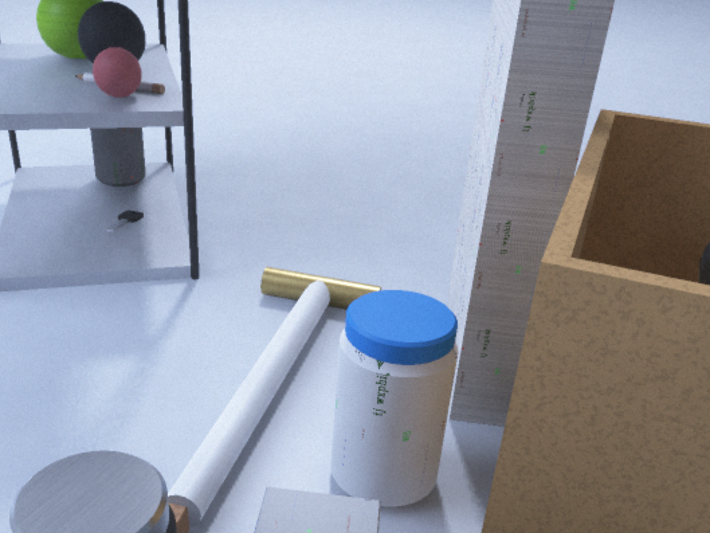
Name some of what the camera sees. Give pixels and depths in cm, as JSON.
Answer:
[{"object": "ball", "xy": [110, 30], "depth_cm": 71.9}, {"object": "box", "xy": [520, 167], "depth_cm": 45.4}, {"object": "jar", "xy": [392, 395], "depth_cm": 41.0}]

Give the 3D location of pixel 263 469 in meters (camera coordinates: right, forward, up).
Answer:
(-0.061, 0.477, -0.135)

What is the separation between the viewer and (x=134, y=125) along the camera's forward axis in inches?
25.06

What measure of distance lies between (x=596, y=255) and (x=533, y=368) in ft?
0.840

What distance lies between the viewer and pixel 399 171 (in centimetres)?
104.8

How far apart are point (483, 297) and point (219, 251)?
364 mm

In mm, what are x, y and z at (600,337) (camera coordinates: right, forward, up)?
(92, 278, -27)

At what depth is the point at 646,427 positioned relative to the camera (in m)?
0.285

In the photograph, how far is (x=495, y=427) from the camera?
53.7 centimetres

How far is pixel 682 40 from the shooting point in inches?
90.38

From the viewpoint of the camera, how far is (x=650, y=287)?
0.866 feet

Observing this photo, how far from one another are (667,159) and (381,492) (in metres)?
0.279

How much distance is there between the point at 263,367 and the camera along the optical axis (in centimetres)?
54.0

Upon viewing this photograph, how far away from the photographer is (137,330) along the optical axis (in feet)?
2.035
